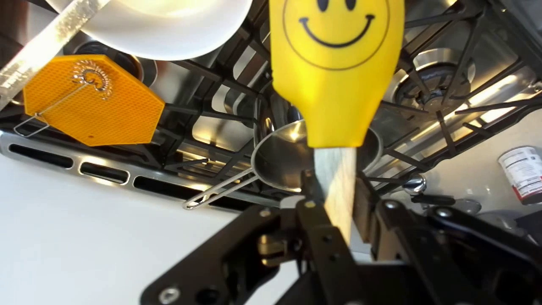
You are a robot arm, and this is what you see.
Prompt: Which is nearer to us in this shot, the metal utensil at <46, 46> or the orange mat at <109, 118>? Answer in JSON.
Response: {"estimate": "metal utensil"}

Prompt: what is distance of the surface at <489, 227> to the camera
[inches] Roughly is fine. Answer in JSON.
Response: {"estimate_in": 4}

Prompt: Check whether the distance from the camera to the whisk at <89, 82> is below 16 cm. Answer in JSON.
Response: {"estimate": false}

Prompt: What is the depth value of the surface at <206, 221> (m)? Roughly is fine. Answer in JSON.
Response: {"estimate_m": 0.66}

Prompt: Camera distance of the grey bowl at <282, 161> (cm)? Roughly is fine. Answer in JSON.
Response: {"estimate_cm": 44}

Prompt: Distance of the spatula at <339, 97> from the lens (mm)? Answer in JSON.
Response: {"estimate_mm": 140}

